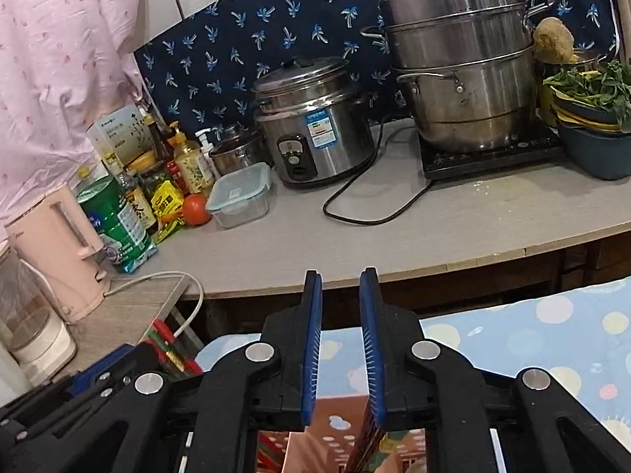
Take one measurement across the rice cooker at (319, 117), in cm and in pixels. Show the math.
Actual size ≈ 22.6 cm
Edge pixels: (265, 139), (361, 101)
Size in the image = √((361 − 265)² + (139 − 101)²) = 103 px
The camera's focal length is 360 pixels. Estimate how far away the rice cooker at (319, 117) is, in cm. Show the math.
Distance = focal length × actual size / size in the image = 360 × 22.6 / 103 = 79.0 cm
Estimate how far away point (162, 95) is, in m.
1.066
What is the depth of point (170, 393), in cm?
6.4
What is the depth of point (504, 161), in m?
0.604
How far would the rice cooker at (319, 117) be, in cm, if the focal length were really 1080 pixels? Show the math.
Distance = focal length × actual size / size in the image = 1080 × 22.6 / 103 = 237.0 cm
